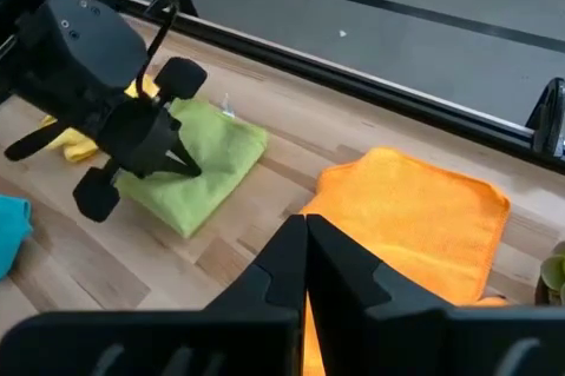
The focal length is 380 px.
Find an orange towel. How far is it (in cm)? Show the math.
Position in the image: (424, 215)
Edges: (329, 169), (493, 255)
Span in the image = sqrt((493 - 329)^2 + (255 - 169)^2) = 185 px
Actual span: about 17.2 cm
Distance from the camera = focal length * actual span / span in the image = 380 * 17.2 / 185 = 35.3 cm
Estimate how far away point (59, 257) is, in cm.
42.9
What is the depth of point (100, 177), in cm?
39.8
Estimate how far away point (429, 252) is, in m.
0.35
